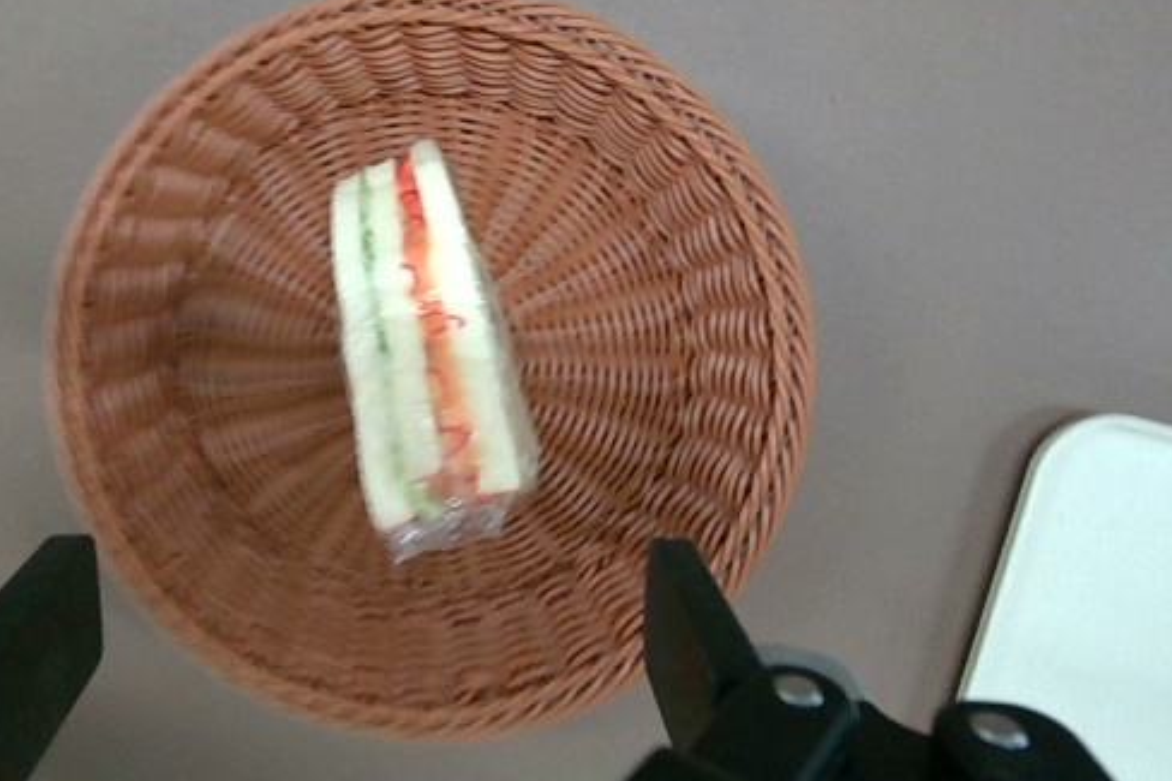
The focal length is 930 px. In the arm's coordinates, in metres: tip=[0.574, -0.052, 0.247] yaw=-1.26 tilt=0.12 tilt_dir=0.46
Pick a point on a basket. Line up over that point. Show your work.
Basket: pixel (205, 388)
Where the gripper would land: (415, 401)
Error right in the picture ≈ -0.095 m
Error up in the picture ≈ -0.015 m
Picture right, in the arm's axes = (cos(yaw), sin(yaw)) = (cos(-1.26), sin(-1.26)) = (0.306, -0.952)
Picture up, in the arm's axes = (-sin(yaw), cos(yaw)) = (0.952, 0.306)
Move = error right × picture right + error up × picture up = -0.095 × (0.306, -0.952) + (-0.015) × (0.952, 0.306) = (-0.043, 0.086) m
New position = tip + move = (0.574, -0.052) + (-0.043, 0.086) = (0.531, 0.034) m
Length of the move = √((-0.043)² + 0.086²) = 0.096 m
Lined up before moving (within 0.02 m)? 0.096 ≥ 0.02, so no
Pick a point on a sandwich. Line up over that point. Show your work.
Sandwich: pixel (428, 361)
Where the gripper would land: (415, 401)
Error right in the picture ≈ 0.004 m
Error up in the picture ≈ 0.011 m
Picture right, in the arm's axes = (cos(yaw), sin(yaw)) = (cos(-1.26), sin(-1.26)) = (0.306, -0.952)
Picture up, in the arm's axes = (-sin(yaw), cos(yaw)) = (0.952, 0.306)
Move = error right × picture right + error up × picture up = 0.004 × (0.306, -0.952) + 0.011 × (0.952, 0.306) = (0.012, 0.000) m
New position = tip + move = (0.574, -0.052) + (0.012, 0.000) = (0.586, -0.052) m
Length of the move = √(0.012² + 0.000²) = 0.012 m
Lined up before moving (within 0.02 m)? 0.012 < 0.02, so yes
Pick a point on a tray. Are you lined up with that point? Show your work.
Tray: pixel (1113, 601)
Where the gripper would land: (415, 401)
Error right in the picture ≈ 0.304 m
Error up in the picture ≈ -0.120 m
Picture right, in the arm's axes = (cos(yaw), sin(yaw)) = (cos(-1.26), sin(-1.26)) = (0.306, -0.952)
Picture up, in the arm's axes = (-sin(yaw), cos(yaw)) = (0.952, 0.306)
Move = error right × picture right + error up × picture up = 0.304 × (0.306, -0.952) + (-0.120) × (0.952, 0.306) = (-0.021, -0.326) m
New position = tip + move = (0.574, -0.052) + (-0.021, -0.326) = (0.553, -0.378) m
Length of the move = √((-0.021)² + (-0.326)²) = 0.327 m
Lined up (within 0.02 m)? 0.327 ≥ 0.02, so no
